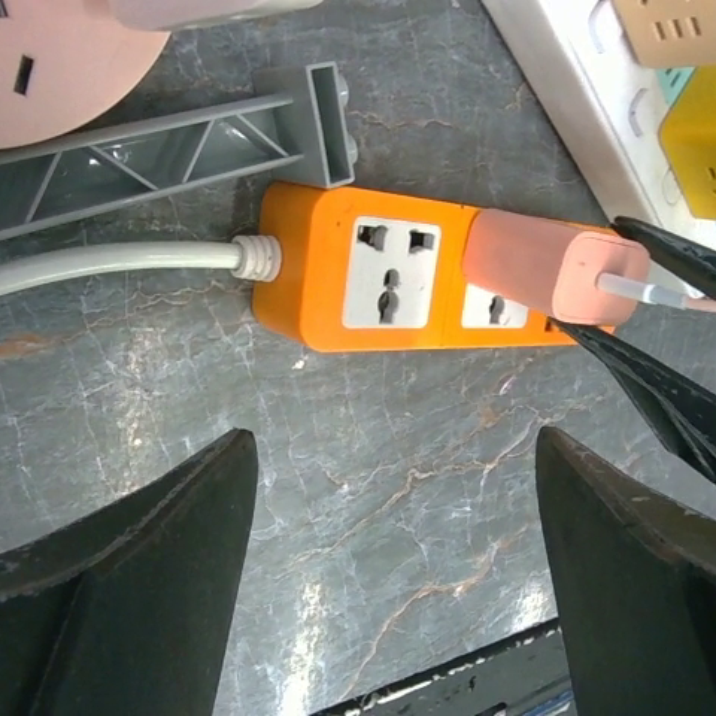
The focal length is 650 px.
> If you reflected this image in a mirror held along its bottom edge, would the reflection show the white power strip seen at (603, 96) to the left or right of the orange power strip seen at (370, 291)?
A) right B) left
A
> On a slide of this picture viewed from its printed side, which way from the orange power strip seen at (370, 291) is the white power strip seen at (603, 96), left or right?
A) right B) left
A
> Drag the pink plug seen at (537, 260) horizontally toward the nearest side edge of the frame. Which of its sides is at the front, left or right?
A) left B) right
B
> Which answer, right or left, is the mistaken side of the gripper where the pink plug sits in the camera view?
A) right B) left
B
